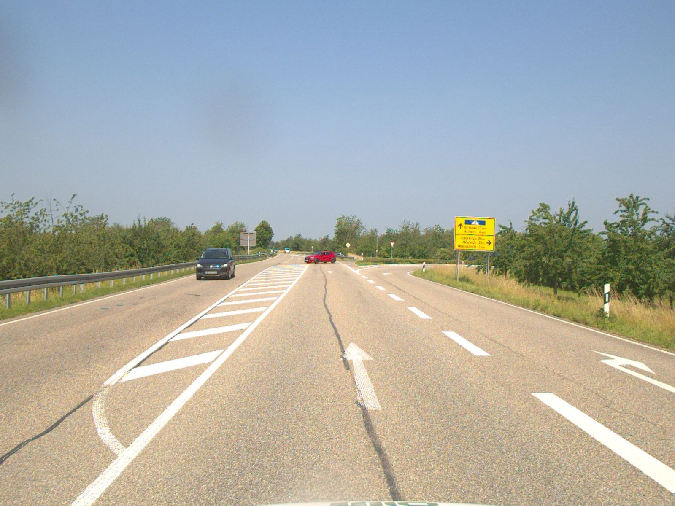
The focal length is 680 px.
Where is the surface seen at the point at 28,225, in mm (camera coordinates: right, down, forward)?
(-18288, -1559, 40524)

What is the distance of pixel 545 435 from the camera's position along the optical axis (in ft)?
20.3

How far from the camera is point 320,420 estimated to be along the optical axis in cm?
653

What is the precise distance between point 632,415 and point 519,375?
232 centimetres

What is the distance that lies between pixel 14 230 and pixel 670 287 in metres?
37.4

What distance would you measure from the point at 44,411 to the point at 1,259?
3338cm

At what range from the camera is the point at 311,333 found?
44.2 feet

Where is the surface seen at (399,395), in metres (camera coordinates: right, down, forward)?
(0.69, 1.52, 7.64)

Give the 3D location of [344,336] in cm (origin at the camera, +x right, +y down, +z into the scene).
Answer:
(13, 152, 1295)

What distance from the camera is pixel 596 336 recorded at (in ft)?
48.0

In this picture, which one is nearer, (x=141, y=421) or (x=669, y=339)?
(x=141, y=421)

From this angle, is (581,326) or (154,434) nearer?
(154,434)

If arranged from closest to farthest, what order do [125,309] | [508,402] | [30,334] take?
[508,402] < [30,334] < [125,309]

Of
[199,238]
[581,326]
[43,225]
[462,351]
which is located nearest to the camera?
[462,351]

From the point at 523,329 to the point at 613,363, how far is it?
4.92 m

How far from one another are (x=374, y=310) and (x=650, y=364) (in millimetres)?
9499

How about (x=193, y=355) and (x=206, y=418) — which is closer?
(x=206, y=418)

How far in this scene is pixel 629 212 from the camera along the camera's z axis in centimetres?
3727

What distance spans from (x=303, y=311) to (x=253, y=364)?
8.79 metres

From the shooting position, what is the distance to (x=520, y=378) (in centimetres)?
889

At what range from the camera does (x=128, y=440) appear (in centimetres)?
569

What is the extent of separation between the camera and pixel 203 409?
6853 millimetres

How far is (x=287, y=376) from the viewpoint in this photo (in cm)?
879
